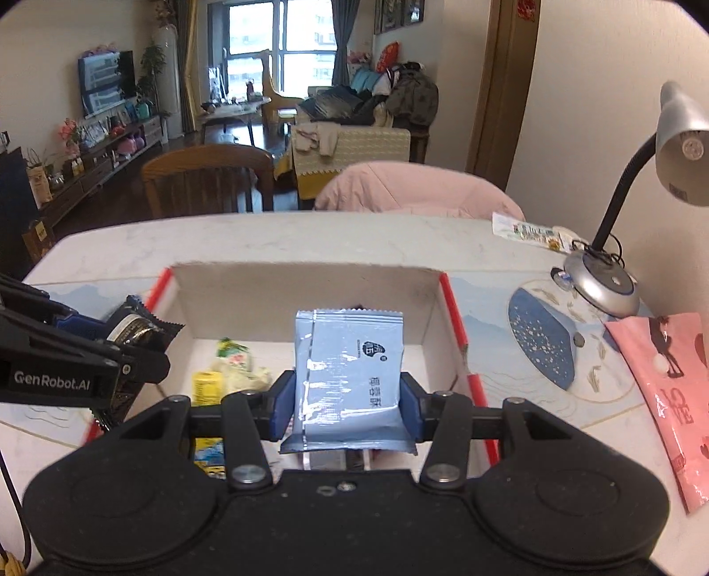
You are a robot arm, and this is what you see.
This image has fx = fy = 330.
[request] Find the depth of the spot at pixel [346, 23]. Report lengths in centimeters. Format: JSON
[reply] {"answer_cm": 324.9}
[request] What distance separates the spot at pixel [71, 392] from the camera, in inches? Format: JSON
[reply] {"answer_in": 3.2}
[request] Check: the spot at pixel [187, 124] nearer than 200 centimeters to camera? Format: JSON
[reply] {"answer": false}
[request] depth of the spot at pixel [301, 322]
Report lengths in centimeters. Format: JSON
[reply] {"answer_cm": 15.7}
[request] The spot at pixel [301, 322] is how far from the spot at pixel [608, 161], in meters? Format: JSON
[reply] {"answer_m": 0.863}
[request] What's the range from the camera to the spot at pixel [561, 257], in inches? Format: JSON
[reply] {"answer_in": 21.8}
